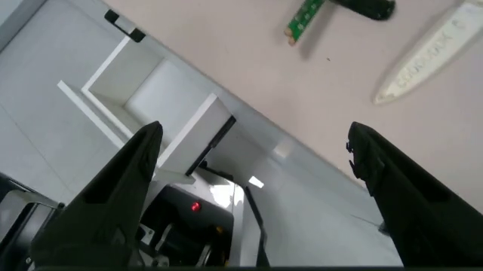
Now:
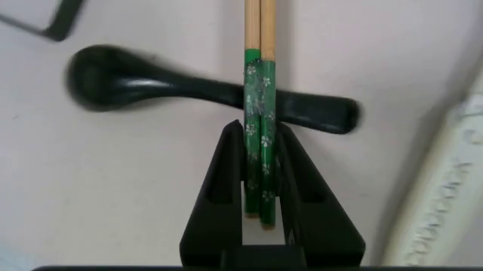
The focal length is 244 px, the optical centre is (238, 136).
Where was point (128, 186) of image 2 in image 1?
[237, 25]
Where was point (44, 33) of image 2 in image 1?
out of view
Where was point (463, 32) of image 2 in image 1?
out of view
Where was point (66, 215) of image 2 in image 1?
[195, 34]
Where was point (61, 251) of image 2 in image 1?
[186, 51]
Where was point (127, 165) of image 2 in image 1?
[240, 15]
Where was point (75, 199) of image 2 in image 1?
[203, 27]
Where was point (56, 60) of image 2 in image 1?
out of view
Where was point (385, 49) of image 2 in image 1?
out of view
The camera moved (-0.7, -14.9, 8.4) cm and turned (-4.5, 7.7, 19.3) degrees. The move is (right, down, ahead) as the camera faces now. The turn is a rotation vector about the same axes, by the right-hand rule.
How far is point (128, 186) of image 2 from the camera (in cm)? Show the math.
Match in image 1: (237, 25)
Lens distortion: small
With the camera's turn undone = (237, 25) rotated by (4.5, -7.7, -19.3) degrees = (161, 11)
Parallax in y = 11 - 186 = -175 px
Pixels from centre = 11 - 136 = -125 px
Depth = (focal length * move down - pixels from centre * move ahead) / parallax = (244 * (-14.9) - (-125) * 8.4) / (-175) = (-3635.6 - (-1050)) / (-175) = -2585.6 / (-175) = 14.8 cm
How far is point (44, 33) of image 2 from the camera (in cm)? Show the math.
Match in image 1: out of view, so can't triangulate
Depth: about 16.1 cm
